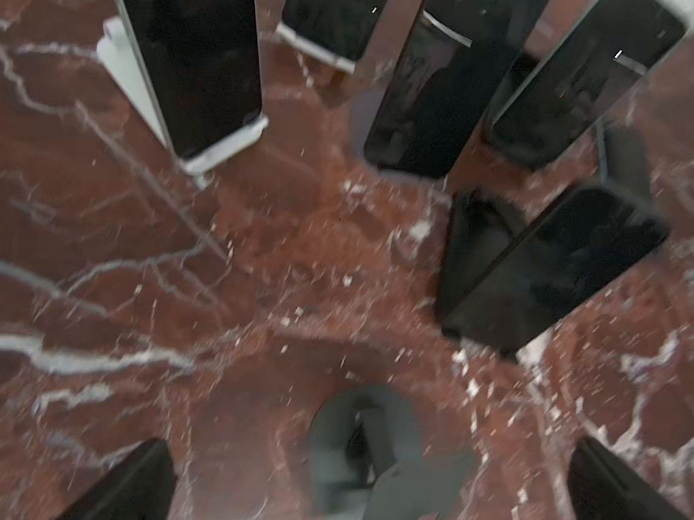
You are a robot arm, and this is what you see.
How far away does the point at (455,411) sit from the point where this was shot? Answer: The depth at the point at (455,411) is 321mm.
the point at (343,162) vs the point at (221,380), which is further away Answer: Looking at the point at (343,162) and the point at (221,380), the one further back is the point at (343,162).
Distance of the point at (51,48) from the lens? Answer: The photo places the point at (51,48) at a depth of 284mm.
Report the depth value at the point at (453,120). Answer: The point at (453,120) lies at roughly 281mm from the camera.
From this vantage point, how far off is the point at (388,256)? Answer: Along the camera's viewing axis, the point at (388,256) is 331mm out.
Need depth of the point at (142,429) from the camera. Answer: The camera sees the point at (142,429) at a depth of 257mm.
